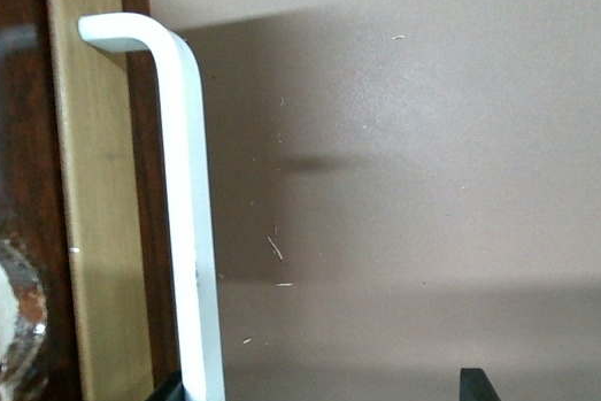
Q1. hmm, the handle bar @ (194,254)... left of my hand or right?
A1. Left.

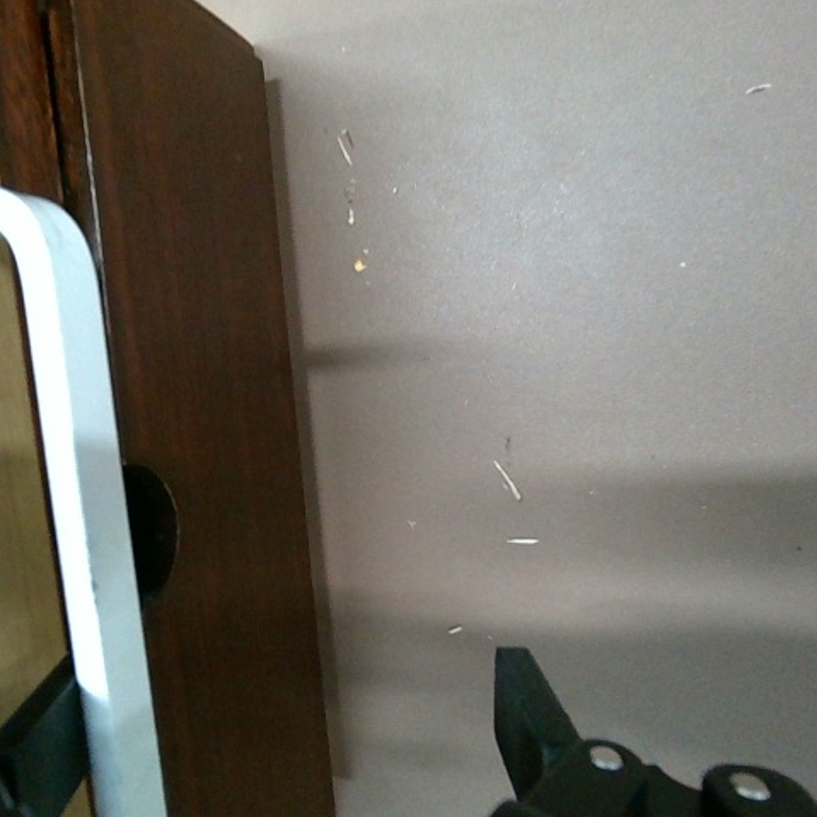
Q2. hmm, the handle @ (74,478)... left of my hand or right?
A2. Left.

